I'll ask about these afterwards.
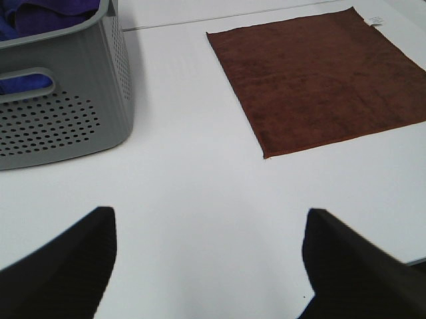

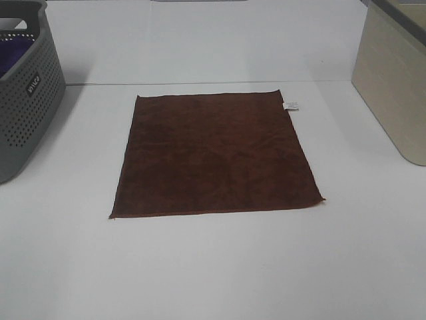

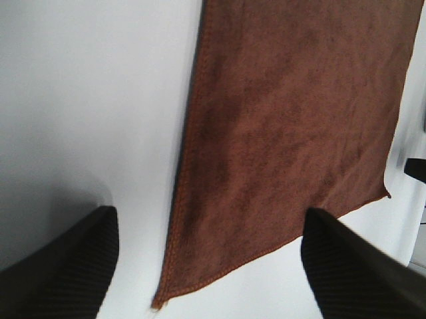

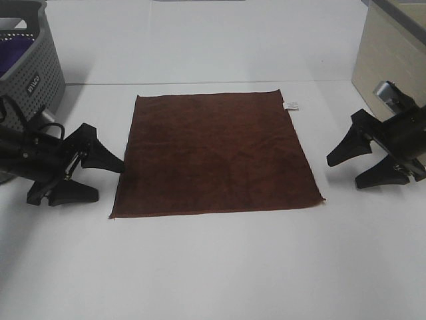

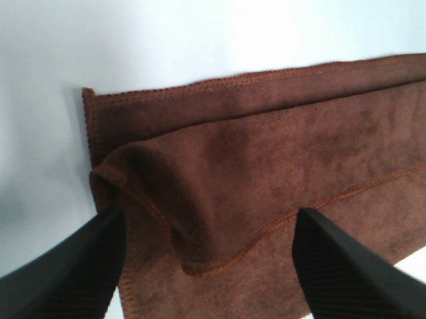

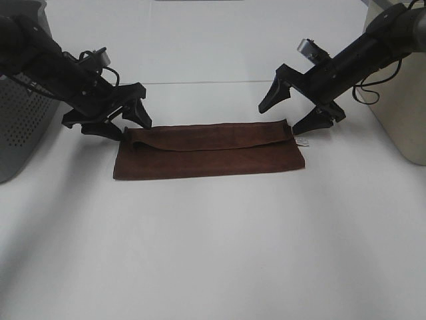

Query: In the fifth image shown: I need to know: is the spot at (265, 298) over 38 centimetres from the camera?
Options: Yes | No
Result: No
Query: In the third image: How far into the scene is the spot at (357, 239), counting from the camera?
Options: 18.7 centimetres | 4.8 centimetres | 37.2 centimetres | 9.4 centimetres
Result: 9.4 centimetres
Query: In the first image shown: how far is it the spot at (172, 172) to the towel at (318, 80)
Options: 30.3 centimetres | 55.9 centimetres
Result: 30.3 centimetres
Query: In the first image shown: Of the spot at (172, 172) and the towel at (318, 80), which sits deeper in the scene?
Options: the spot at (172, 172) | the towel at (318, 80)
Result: the towel at (318, 80)
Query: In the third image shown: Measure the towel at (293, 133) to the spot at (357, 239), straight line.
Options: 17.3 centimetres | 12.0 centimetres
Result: 12.0 centimetres
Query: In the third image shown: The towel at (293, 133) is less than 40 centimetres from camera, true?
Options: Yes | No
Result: Yes
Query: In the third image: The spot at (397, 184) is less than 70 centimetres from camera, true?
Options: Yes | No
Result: Yes
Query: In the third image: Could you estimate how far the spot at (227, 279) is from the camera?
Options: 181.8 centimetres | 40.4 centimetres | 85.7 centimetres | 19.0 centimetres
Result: 19.0 centimetres
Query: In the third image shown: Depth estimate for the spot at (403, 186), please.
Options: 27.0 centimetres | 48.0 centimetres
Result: 48.0 centimetres
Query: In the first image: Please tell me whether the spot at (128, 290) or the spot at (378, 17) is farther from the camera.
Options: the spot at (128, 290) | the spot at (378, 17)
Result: the spot at (378, 17)
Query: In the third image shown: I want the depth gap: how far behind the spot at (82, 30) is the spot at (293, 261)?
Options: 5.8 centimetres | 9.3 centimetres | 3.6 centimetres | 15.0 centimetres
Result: 15.0 centimetres
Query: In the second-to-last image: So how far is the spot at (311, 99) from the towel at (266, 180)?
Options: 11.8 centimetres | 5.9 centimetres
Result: 5.9 centimetres
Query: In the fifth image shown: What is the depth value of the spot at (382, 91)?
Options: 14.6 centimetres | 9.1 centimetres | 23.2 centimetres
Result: 23.2 centimetres
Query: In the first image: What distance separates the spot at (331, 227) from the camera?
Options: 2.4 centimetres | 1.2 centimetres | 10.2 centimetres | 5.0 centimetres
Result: 10.2 centimetres
